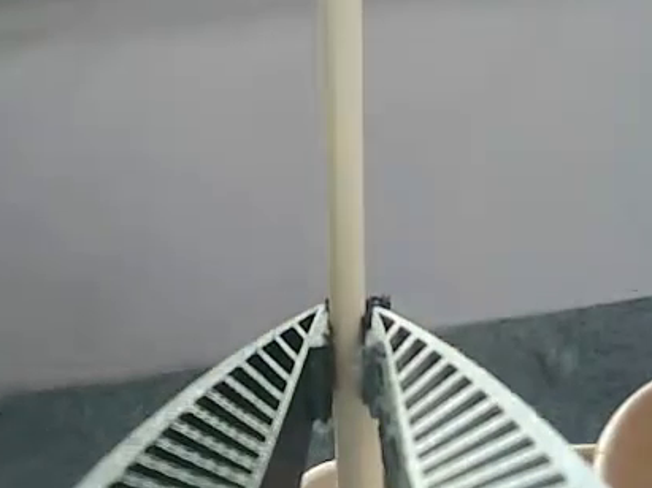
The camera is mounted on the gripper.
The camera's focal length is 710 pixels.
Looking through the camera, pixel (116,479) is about 9.0 cm away.
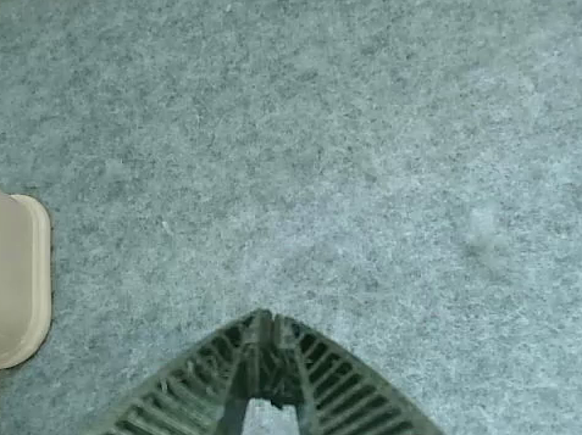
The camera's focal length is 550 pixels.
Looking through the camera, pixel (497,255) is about 19.7 cm away.
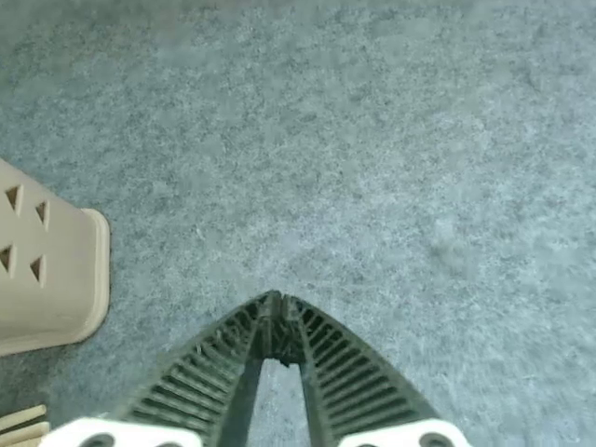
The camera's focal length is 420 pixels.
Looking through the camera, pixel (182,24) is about 27.9 cm away.
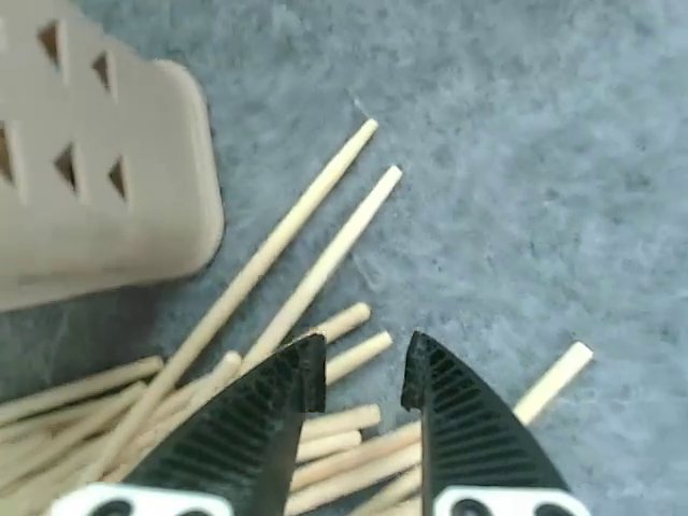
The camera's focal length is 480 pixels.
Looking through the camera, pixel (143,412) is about 15.5 cm away.
